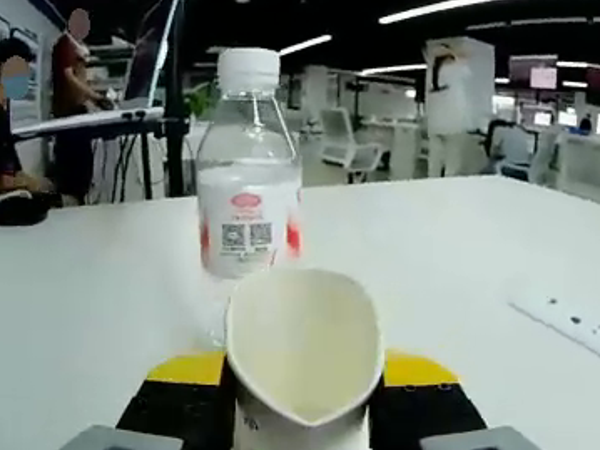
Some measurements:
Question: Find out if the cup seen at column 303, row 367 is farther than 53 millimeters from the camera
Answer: Yep

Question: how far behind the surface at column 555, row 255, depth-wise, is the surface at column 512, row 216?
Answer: Roughly 149 millimeters

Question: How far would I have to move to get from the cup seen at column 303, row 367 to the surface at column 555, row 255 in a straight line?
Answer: Roughly 406 millimeters

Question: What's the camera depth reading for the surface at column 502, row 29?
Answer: Roughly 4298 millimeters

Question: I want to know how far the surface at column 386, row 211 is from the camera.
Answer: Roughly 519 millimeters

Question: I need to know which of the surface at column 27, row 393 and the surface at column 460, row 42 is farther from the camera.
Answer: The surface at column 460, row 42

